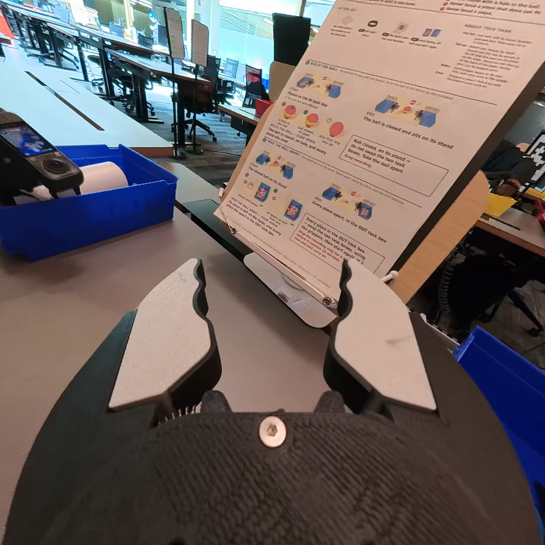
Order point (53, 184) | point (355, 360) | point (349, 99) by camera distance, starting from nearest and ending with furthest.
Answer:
point (355, 360), point (53, 184), point (349, 99)

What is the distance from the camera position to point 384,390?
0.062m

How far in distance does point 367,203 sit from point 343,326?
0.876 ft

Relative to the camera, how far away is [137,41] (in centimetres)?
365.1

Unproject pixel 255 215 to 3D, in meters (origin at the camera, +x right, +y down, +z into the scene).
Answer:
(-0.027, -0.092, 0.373)

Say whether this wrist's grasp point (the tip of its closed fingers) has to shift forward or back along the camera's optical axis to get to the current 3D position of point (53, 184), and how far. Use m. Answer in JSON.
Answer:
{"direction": "forward", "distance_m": 0.140}

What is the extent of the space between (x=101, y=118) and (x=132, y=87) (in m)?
3.942

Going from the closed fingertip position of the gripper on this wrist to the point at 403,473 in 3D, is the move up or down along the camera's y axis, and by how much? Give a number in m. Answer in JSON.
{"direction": "down", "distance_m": 0.047}

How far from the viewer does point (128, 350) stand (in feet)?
0.237

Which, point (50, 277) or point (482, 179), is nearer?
point (482, 179)

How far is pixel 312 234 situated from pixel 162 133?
3900 millimetres

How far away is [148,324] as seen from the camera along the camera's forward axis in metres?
0.081

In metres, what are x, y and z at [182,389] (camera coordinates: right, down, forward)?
(-0.025, 0.033, 0.064)

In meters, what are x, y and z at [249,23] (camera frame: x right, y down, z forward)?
(-0.489, -5.326, 4.895)

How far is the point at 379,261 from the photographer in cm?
29.5

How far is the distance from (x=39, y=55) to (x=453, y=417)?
7.220 m

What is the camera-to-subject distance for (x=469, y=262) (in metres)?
1.588

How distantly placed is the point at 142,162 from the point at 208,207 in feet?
0.584

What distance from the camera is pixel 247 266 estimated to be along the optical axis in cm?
48.2

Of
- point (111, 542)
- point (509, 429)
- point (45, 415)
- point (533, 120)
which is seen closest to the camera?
point (111, 542)

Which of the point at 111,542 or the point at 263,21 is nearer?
the point at 111,542

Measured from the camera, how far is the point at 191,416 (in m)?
0.052

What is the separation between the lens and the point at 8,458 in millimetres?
207

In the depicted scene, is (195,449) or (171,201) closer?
(195,449)

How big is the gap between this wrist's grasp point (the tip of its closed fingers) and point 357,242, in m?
0.201

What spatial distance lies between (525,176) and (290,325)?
1.774 metres

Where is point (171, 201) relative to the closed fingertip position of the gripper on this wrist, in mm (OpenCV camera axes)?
(-225, -151, 366)
